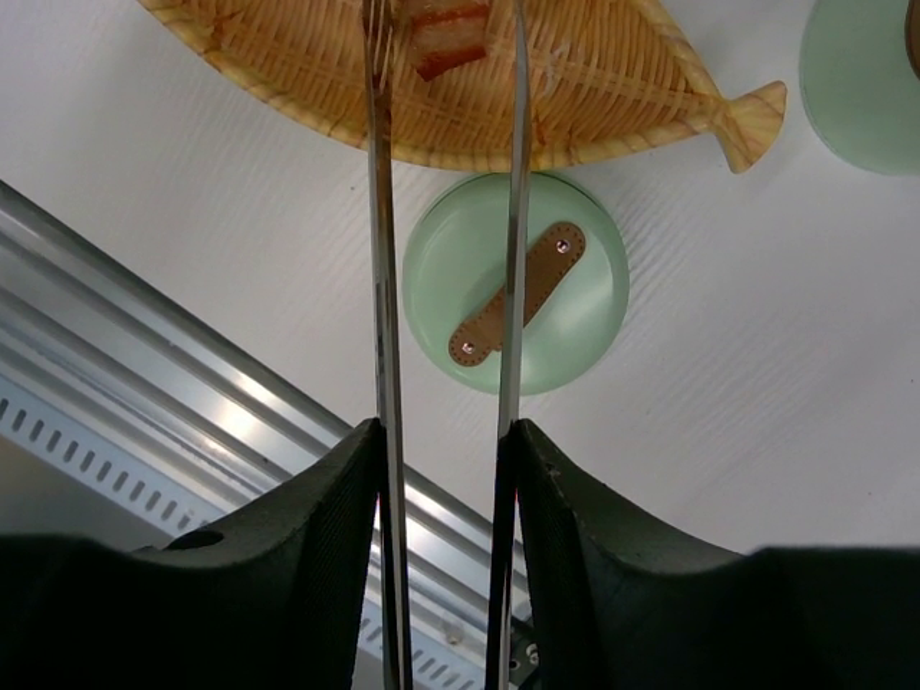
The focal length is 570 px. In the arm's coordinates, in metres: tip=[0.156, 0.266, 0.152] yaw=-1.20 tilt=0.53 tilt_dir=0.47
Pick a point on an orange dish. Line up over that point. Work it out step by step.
Orange dish: pixel (604, 86)
Where the gripper would land: (464, 307)
Gap right in the picture ≈ 0.056 m
Gap up in the picture ≈ 0.093 m
Picture right, in the arm's axes = (cos(yaw), sin(yaw)) = (cos(-1.20), sin(-1.20)) = (0.362, -0.932)
Picture up, in the arm's axes = (-sin(yaw), cos(yaw)) = (0.932, 0.362)
Move = gap right * picture right + gap up * picture up = 0.056 * (0.362, -0.932) + 0.093 * (0.932, 0.362) = (0.107, -0.019) m
Target = tip + move = (0.156, 0.266) + (0.107, -0.019) = (0.263, 0.247) m
Distance to move = sqrt(0.107^2 + (-0.019)^2) = 0.109 m
Lined up to begin with (within 0.02 m)? 0.109 >= 0.02, so no
